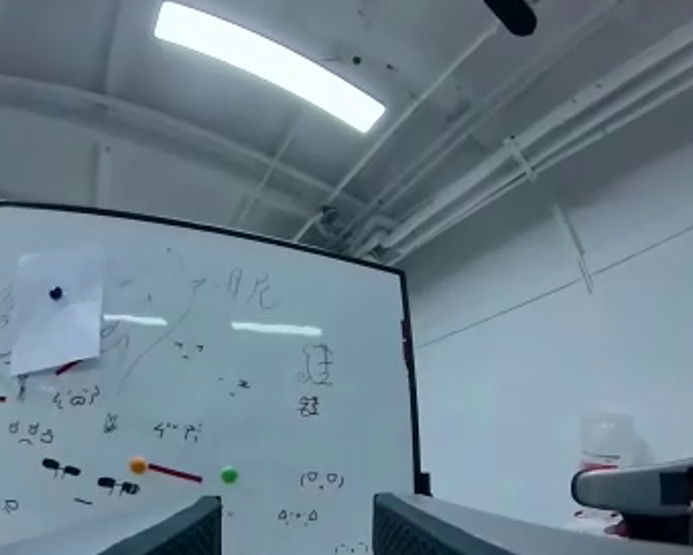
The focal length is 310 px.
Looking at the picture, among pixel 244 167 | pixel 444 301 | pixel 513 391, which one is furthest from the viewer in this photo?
pixel 444 301

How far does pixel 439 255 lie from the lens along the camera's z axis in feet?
9.854

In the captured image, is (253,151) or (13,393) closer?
(13,393)

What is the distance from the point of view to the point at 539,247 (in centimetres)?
226.3

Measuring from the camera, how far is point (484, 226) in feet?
8.878

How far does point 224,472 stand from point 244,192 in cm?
256.3

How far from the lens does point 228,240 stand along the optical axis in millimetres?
756

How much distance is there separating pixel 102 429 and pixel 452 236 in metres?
3.009

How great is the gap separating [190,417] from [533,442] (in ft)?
7.347

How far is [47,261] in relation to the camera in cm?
52.3

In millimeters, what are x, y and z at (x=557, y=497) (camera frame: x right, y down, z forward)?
(1454, 1325, 1511)

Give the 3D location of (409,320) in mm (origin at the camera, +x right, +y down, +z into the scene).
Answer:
(179, 117, 864)

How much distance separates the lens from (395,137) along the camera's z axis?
2.533 meters

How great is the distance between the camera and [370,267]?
90.6 cm

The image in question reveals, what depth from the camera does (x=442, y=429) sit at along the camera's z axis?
2.364m

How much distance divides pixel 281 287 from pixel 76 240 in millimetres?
524

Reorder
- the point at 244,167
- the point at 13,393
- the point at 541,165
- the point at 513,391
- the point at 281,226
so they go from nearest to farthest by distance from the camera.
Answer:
the point at 13,393
the point at 541,165
the point at 513,391
the point at 244,167
the point at 281,226

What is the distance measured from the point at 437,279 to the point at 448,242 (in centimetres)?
36.5

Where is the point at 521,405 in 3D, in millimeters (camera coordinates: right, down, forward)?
(1287, 856, 1971)

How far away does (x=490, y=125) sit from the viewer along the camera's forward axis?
93.45 inches

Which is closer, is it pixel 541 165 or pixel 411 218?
pixel 541 165

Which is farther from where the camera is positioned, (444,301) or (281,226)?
(281,226)

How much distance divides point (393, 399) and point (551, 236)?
2165mm
